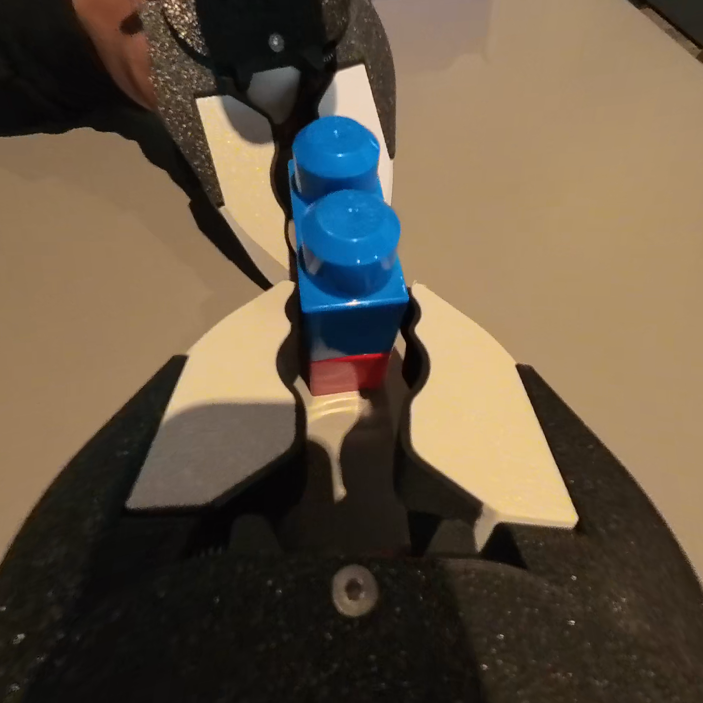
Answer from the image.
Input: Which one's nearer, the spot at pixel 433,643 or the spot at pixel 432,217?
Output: The nearer one is the spot at pixel 433,643.
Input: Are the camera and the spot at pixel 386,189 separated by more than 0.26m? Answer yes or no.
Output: No.
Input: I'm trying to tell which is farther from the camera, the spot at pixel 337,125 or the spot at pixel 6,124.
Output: Looks like the spot at pixel 6,124.
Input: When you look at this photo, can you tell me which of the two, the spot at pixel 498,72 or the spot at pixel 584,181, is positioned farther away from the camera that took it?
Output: My answer is the spot at pixel 498,72.
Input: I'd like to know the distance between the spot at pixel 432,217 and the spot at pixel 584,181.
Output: Roughly 0.107m in a straight line.
